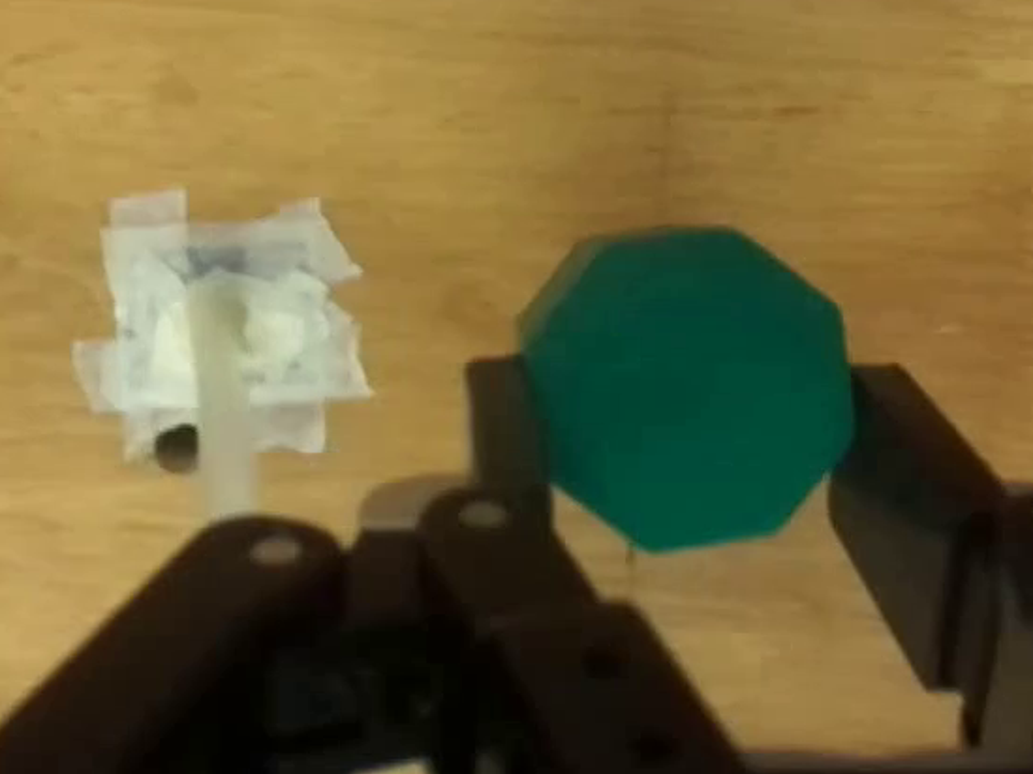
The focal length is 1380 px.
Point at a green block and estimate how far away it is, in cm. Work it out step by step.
Location: (684, 340)
Opposite edges: (667, 230), (711, 543)
Size in pixels = √((711 - 667)² + (543 - 230)²) = 316 px
Real size ≈ 3.9 cm
Distance from the camera = focal length · real size / size in pixels = 1380 · 3.9 / 316 = 17.0 cm
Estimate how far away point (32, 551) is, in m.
0.24
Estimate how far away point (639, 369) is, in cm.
15.7
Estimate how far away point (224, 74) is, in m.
0.23
